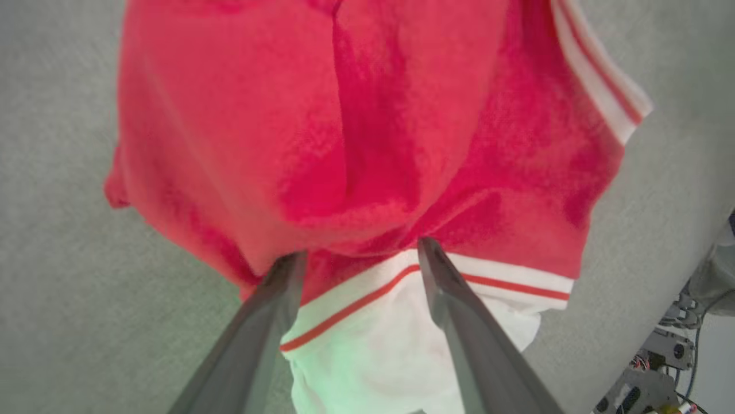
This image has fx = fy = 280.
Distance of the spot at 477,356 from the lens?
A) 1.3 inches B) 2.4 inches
B
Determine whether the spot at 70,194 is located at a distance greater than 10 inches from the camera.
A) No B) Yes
A
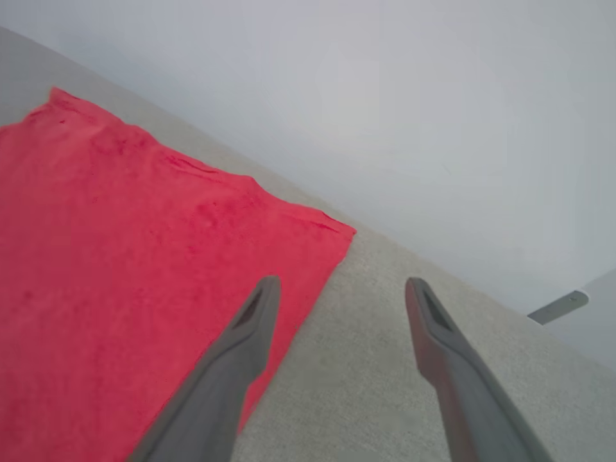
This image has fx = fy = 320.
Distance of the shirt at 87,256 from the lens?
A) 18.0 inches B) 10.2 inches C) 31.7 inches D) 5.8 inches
B
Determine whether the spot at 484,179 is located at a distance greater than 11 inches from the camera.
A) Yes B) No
A
